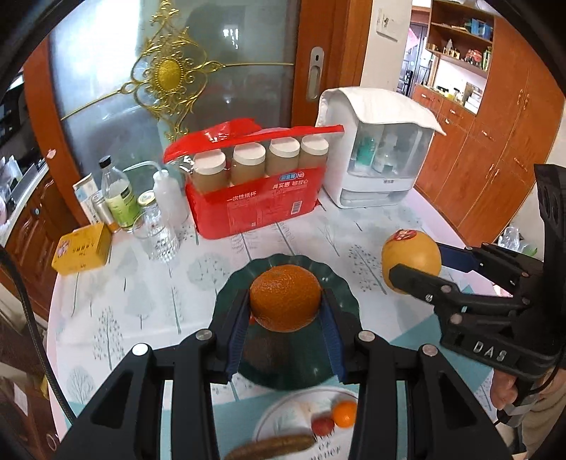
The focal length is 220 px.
Find which of the green plate near (226, 294) and the white cabinet near (375, 159) lies farther from the camera. Answer in a sentence.
=> The white cabinet is further away.
Tell me how wide the small orange near (285, 298) is. (in mm) Roughly is fine. Tell me briefly.
=> Around 38 mm, I'd say.
I want to know how far the small orange near (285, 298) is from the camera. (in mm) Roughly is fine. Tell me briefly.
=> Roughly 104 mm from the viewpoint.
